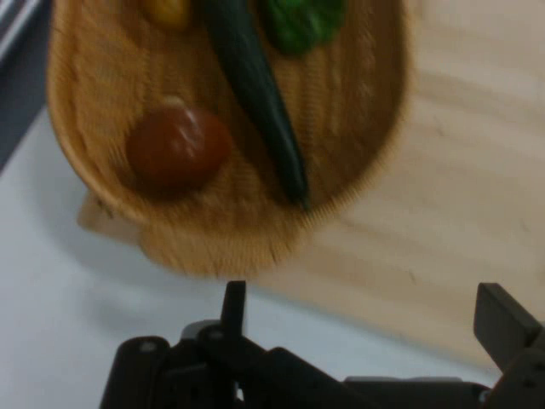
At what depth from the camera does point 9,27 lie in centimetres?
58.7

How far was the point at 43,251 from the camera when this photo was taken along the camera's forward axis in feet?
1.442

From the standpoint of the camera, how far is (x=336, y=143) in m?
0.405

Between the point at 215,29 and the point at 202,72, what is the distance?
5.2 centimetres

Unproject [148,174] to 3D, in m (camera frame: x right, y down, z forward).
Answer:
(-0.094, -0.022, 0.388)

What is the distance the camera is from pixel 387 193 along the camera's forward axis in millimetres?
422

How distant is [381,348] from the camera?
0.400 meters

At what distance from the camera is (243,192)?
40.8cm

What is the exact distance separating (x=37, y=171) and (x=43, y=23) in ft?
0.843

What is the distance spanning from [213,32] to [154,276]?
20.1 centimetres

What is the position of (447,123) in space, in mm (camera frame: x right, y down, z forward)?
(147, -67, 436)

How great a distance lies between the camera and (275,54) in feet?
1.445

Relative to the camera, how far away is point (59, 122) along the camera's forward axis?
364 mm

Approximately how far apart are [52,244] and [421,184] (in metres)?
0.314

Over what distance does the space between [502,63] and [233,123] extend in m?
0.240

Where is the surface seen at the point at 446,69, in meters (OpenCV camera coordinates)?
(0.151, -0.117, 0.451)

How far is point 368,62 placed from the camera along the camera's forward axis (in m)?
0.412

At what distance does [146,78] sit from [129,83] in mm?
16
